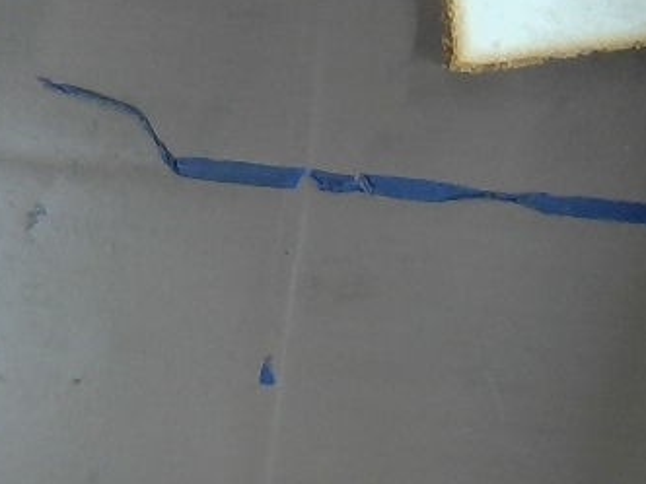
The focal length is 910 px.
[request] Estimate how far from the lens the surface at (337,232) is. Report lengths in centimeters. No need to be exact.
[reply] 42 cm
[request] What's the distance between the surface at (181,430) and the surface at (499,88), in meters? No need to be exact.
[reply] 0.22 m
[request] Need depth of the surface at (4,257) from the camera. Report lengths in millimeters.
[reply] 410 mm
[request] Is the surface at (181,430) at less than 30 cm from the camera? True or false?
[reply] false
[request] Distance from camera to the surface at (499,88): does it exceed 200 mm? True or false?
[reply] true
